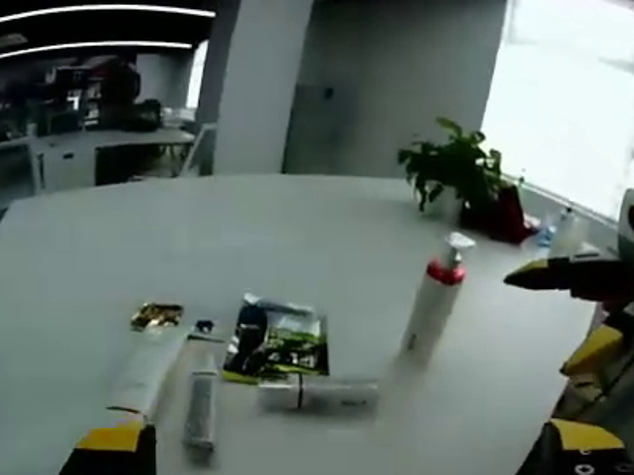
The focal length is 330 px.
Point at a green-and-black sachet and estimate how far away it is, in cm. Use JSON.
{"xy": [279, 340], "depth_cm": 39.3}
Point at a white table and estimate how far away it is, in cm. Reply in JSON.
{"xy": [76, 246], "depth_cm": 48.5}
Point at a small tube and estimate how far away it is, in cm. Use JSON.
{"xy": [318, 395], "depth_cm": 30.4}
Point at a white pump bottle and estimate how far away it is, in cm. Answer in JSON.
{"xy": [434, 305], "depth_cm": 36.5}
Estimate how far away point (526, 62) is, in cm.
194.1
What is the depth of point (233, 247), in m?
0.60
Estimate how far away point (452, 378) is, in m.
0.40
